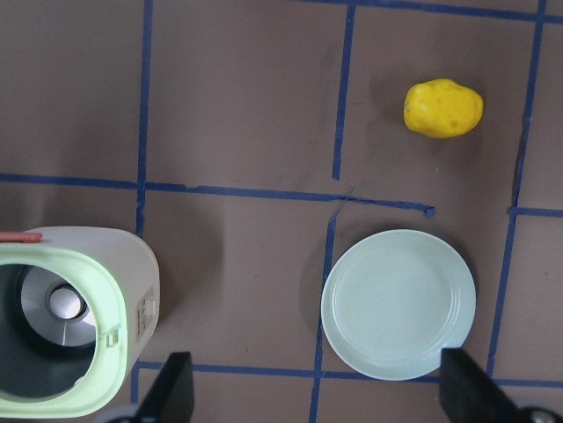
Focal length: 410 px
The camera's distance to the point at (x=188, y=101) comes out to 50 cm.
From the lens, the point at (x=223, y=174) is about 51 cm away.
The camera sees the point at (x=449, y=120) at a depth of 46 cm.
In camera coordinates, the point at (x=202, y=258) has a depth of 53 cm.
